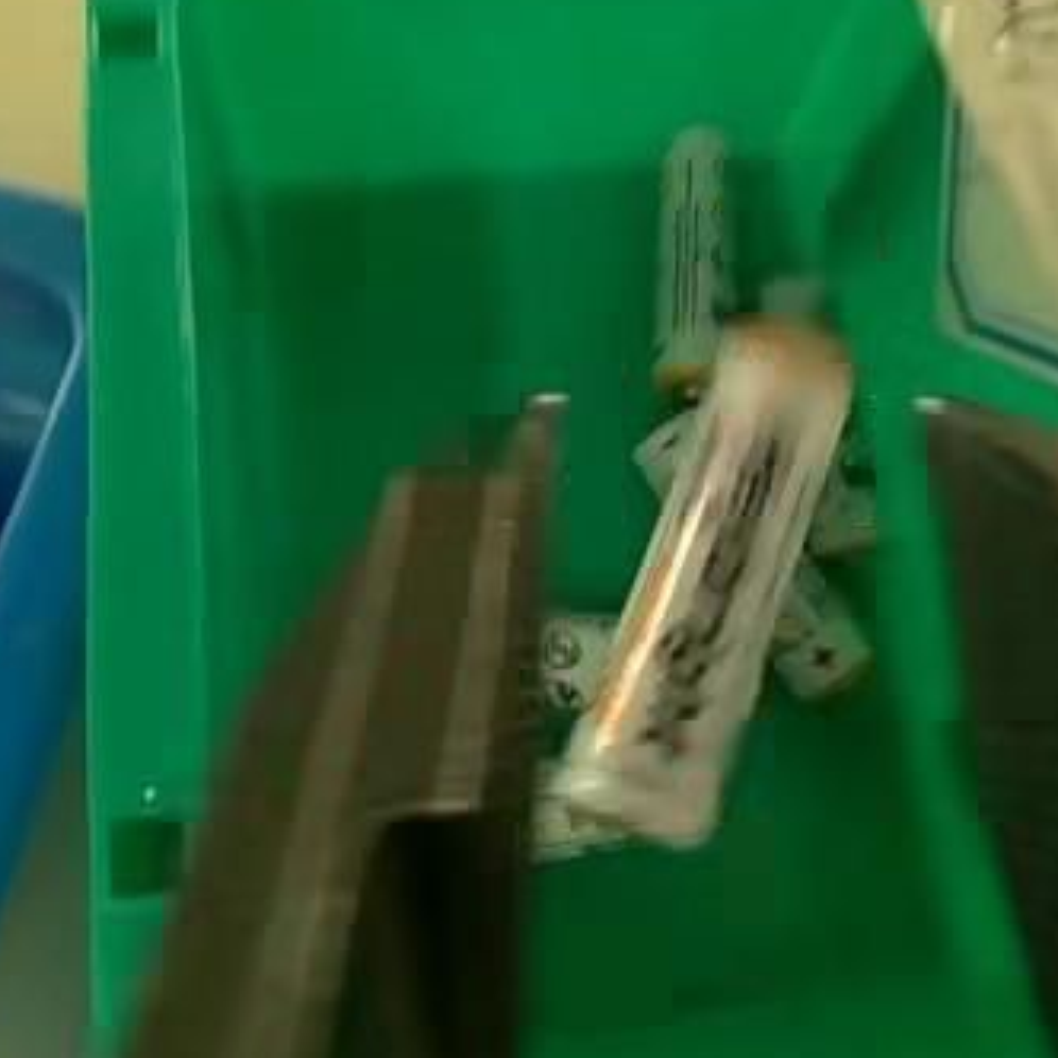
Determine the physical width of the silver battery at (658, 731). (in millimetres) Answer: The silver battery at (658, 731): about 22 millimetres.
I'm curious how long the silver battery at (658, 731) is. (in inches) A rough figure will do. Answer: About 3 inches.
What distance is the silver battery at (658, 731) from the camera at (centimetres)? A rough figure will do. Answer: Approximately 18 centimetres.
